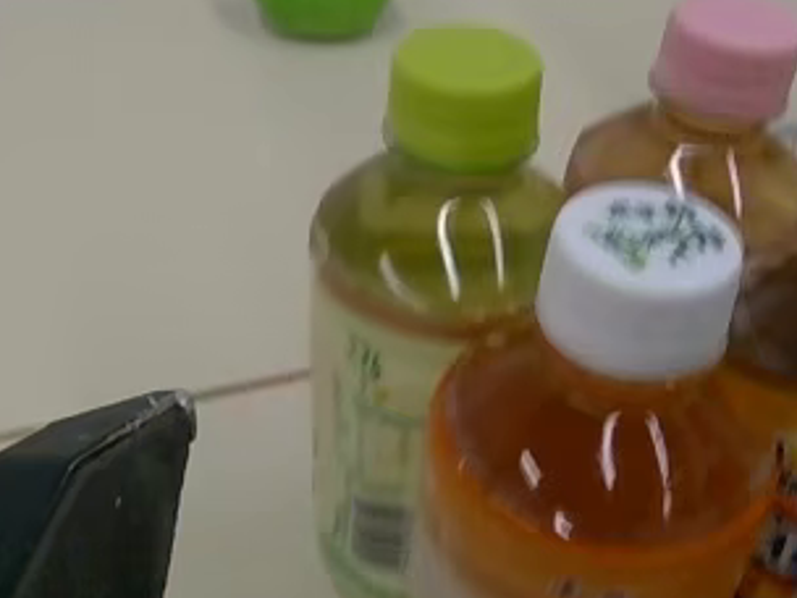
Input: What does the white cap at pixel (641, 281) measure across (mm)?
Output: 28 mm.
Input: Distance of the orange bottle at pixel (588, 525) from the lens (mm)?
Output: 161 mm.
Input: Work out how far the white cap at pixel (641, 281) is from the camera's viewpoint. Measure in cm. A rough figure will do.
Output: 15 cm.
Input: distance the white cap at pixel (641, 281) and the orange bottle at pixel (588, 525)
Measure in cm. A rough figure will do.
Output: 4 cm.
